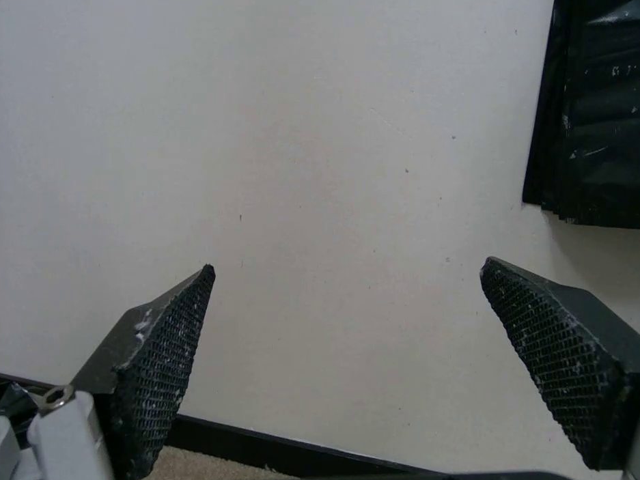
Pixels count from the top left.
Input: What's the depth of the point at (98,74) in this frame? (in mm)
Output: 544mm
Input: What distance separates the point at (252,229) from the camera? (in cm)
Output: 53.6cm
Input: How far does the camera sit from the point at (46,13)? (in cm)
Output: 54.3cm
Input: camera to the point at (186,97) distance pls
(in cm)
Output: 52.5cm
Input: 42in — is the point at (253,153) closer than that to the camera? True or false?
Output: True
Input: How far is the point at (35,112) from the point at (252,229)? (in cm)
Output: 41.3cm
